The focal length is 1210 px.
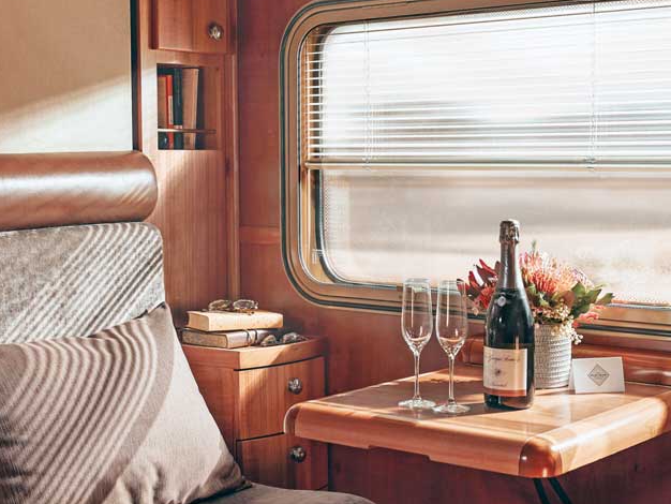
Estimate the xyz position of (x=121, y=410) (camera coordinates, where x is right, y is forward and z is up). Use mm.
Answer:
(-506, 2844, -374)

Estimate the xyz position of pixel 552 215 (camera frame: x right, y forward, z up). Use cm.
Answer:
(58, 330, 10)

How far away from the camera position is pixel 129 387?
2.90 m

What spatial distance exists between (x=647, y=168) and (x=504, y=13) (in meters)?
0.60

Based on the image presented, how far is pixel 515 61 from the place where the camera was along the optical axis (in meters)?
3.36

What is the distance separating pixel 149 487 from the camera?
2830 millimetres

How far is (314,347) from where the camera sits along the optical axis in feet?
12.1

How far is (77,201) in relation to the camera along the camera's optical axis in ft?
10.8

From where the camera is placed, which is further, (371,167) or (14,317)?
(371,167)

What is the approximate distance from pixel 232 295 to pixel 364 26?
97cm

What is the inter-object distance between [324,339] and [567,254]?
2.71 feet

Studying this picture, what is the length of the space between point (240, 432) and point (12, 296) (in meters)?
0.79

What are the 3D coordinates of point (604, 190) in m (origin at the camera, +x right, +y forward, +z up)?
(0.70, 3.20, 0.16)

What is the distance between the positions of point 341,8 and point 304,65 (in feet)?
0.75

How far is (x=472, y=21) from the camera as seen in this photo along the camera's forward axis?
343 cm

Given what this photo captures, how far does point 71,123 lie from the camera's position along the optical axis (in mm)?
3469

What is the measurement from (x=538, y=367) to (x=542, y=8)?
98cm

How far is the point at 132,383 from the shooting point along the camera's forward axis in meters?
2.92

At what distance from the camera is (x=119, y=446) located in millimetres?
2801
